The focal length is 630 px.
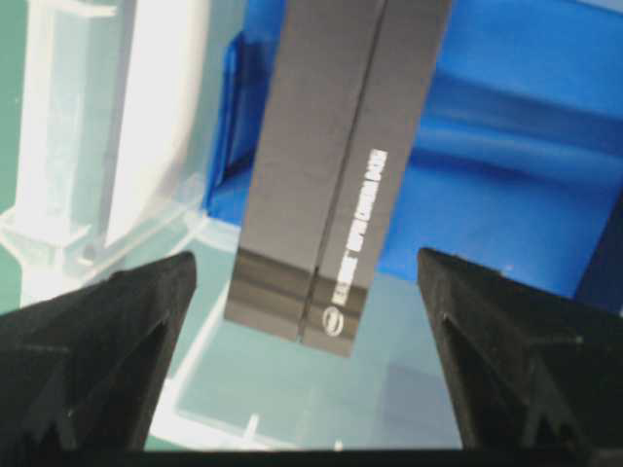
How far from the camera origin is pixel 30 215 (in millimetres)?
203

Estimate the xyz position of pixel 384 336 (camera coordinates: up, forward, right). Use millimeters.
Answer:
(-47, 320, 38)

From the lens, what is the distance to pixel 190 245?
30.7 cm

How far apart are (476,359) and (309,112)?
11.5 cm

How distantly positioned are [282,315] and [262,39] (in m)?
0.127

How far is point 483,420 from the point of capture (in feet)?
0.389

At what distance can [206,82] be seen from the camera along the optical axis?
0.875 feet

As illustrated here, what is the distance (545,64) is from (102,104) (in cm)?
18.9

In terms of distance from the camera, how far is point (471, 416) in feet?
0.391

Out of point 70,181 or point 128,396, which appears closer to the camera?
point 128,396

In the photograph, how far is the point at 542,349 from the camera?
3.54 inches

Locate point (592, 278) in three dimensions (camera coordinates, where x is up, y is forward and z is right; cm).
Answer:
(-1.7, 29.5, 13.2)

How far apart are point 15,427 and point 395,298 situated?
267 millimetres

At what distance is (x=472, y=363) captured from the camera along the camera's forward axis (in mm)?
127

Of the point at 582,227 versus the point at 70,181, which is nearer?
the point at 70,181

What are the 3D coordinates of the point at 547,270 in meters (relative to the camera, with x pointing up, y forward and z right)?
(-0.014, 0.310, 0.117)

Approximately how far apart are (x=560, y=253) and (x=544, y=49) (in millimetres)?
97

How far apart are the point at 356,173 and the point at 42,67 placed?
0.341 feet

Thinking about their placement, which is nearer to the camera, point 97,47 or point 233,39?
point 97,47

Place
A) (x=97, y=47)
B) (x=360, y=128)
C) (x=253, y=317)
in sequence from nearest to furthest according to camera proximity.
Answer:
(x=97, y=47), (x=360, y=128), (x=253, y=317)

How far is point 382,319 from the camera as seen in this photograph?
32.7 centimetres

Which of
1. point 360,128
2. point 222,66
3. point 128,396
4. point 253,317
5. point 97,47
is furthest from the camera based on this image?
point 222,66

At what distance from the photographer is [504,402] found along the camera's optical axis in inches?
4.77
